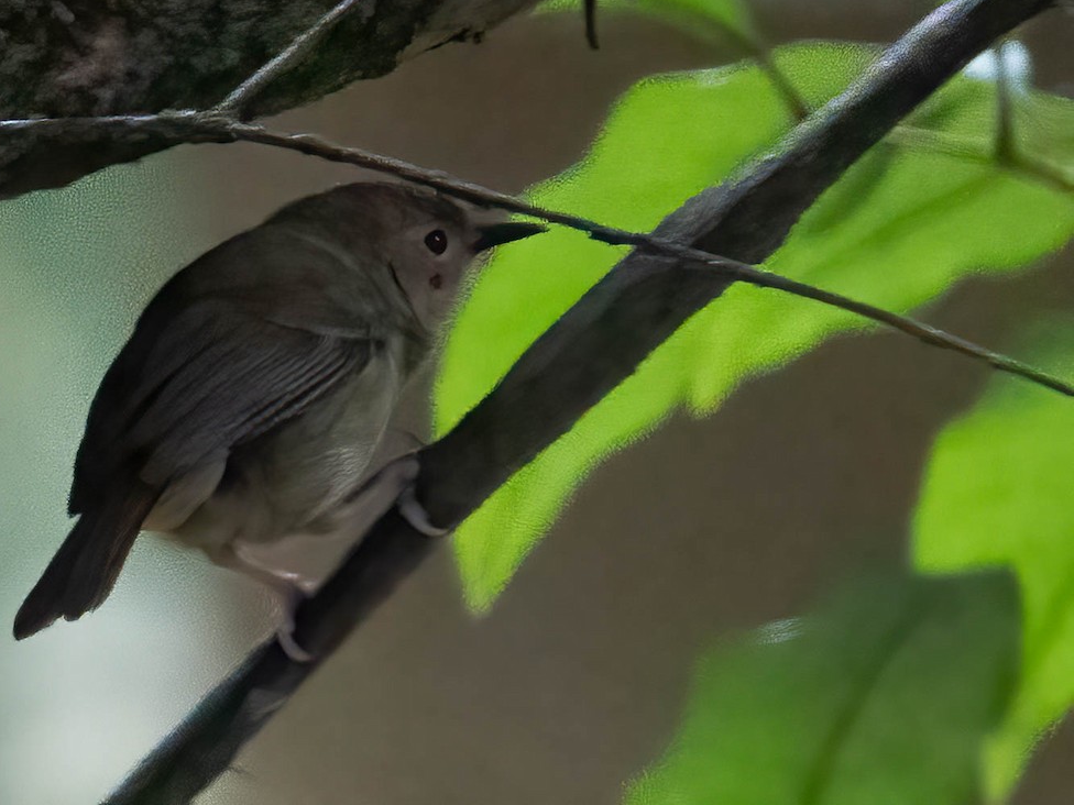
**Question:** How far is the small brown bird @ (261, 386) from me, looking through this camera? A rough figure will do.
**Answer:** about 28 cm

**Question:** Guess how far the spot at pixel (1023, 655) is from the lens. A rough figure will do.
**Answer:** about 31 cm

**Question:** depth from camera for the spot at pixel (501, 138)
A rough figure will do.
**Answer:** about 30 cm

**Question:** Distance of the spot at pixel (850, 207) from the lens? A rough figure will do.
**Answer:** about 29 cm

**Question:** the depth at the spot at pixel (184, 409)? A rough figure will do.
**Answer:** about 27 cm

